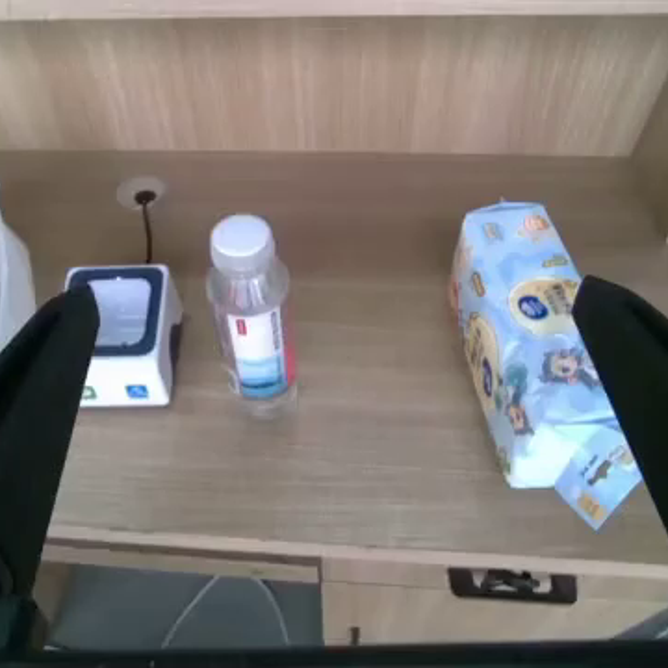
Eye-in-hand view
Is a finger opening of 2 centimetres too small for the white cap at column 240, row 240? True or false? True
Is the bottle thinner than 10 centimetres across? True or false? True
Please state how far the bottle at column 247, row 275 has to travel left/right, up/down and forward/back, in directions relative to the camera, to get to the white cap at column 240, row 240. Answer in centimetres. Count right and down and forward as positive. [-0.4, -2.1, -0.7]
